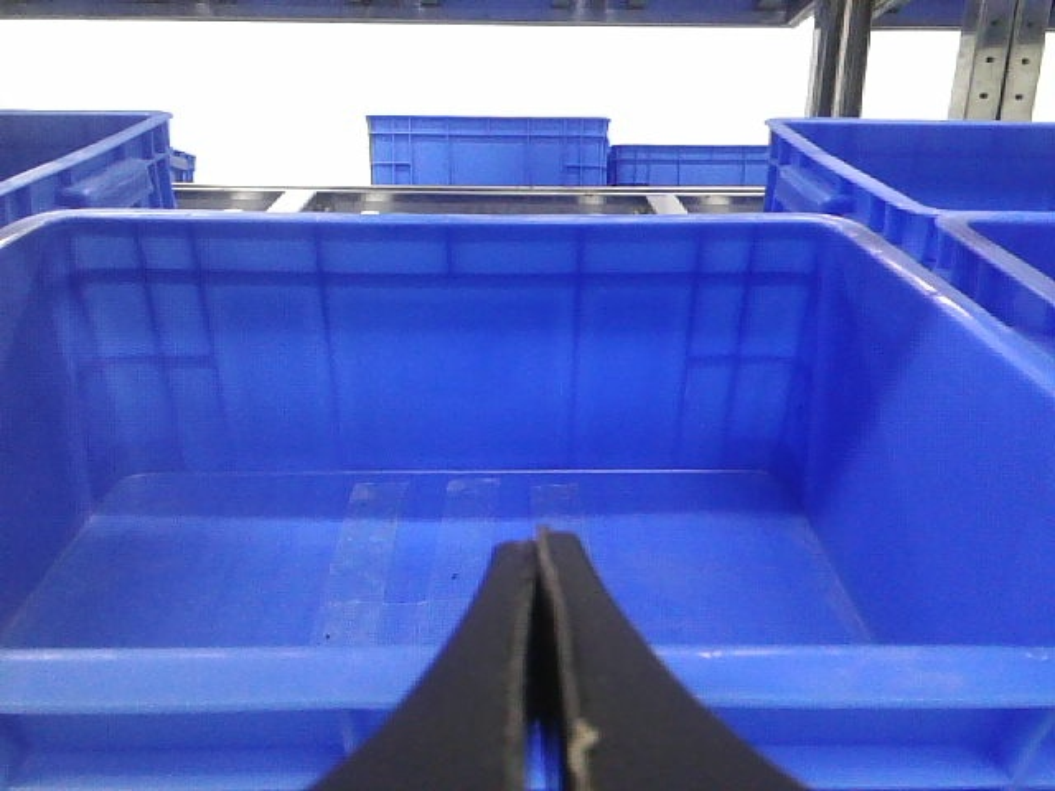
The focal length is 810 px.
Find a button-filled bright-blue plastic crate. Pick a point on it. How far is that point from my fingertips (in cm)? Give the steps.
Where the fingertips would meet: pixel (543, 599), depth ≈ 11.7 cm
Button-filled bright-blue plastic crate: pixel (416, 149), depth ≈ 141.2 cm
Ahead = object depth - fingertip depth = 141.2 - 11.7 = 129.5 cm
Right of the fingertips ≈ -18.8 cm
Down from the fingertips ≈ -42.7 cm
Distance = √(ahead² + right² + down²) = √(129.5² + (-18.8)² + (-42.7)²) = 137.6 cm
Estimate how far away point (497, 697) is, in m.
0.075
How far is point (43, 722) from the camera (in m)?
0.164
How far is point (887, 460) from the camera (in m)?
0.365
